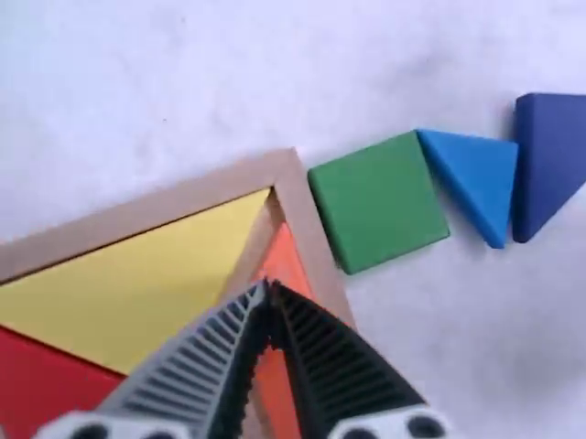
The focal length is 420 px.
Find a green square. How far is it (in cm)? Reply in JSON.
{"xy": [377, 203], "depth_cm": 12.2}
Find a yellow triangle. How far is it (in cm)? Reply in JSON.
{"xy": [108, 305], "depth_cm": 11.8}
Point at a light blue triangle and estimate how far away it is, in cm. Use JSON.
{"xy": [474, 166], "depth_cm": 12.4}
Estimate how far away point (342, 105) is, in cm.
12.7
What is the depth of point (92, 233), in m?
0.12
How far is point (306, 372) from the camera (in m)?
0.09
